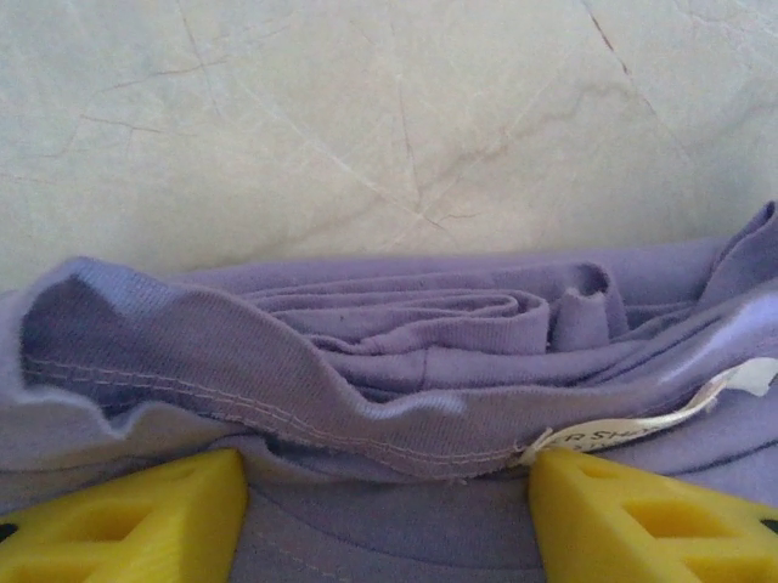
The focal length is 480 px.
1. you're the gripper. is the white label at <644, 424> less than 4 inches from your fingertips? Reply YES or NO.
YES
